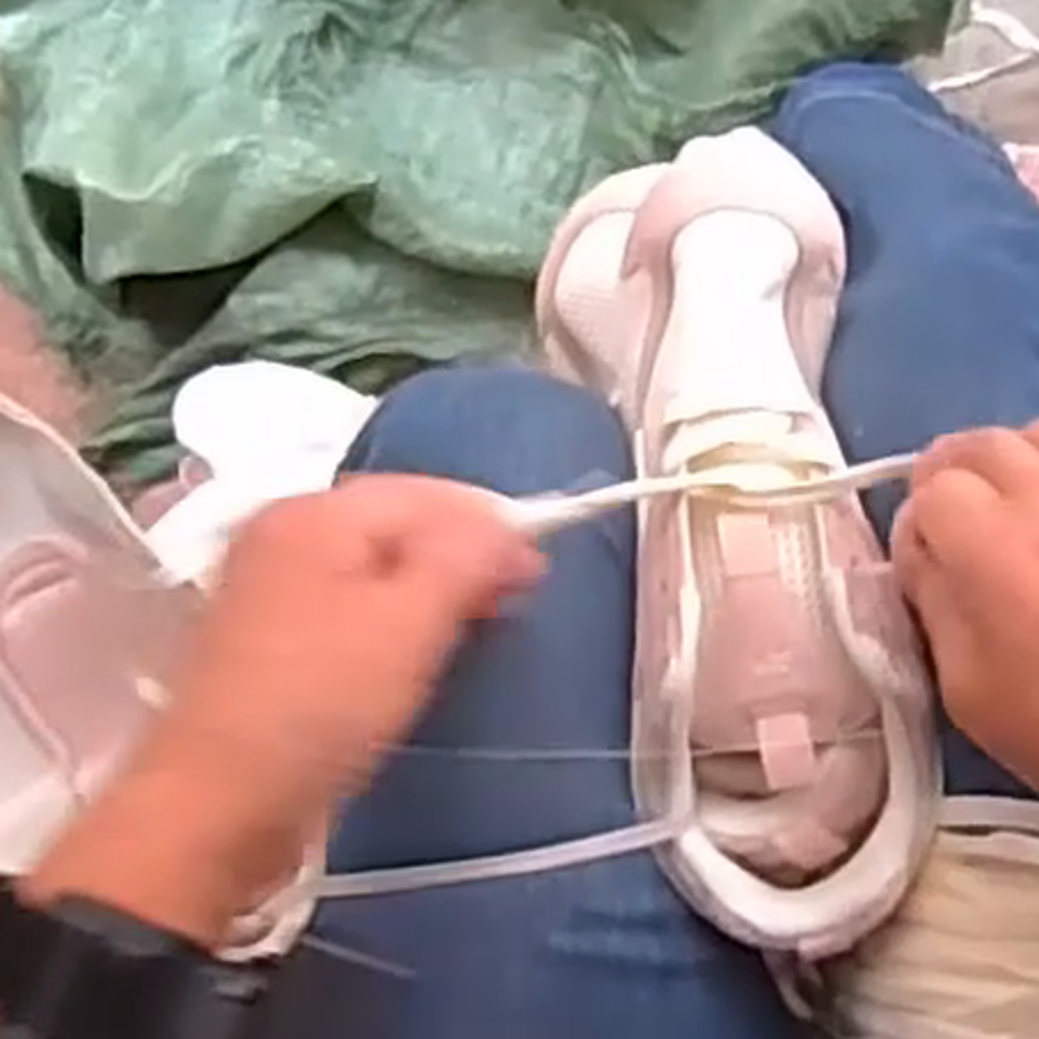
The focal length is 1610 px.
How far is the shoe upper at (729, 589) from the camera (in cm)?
51.8
